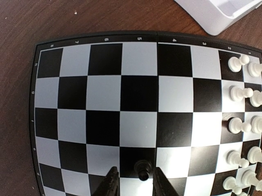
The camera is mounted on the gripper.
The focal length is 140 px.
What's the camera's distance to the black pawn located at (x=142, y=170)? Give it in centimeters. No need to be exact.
11 cm
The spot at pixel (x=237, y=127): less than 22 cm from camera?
Yes
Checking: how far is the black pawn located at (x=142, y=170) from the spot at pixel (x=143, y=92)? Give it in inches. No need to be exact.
3 in
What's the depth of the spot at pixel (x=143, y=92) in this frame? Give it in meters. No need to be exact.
0.12 m
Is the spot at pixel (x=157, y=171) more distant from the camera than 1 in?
Yes
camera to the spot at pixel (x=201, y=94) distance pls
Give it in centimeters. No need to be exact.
12 cm
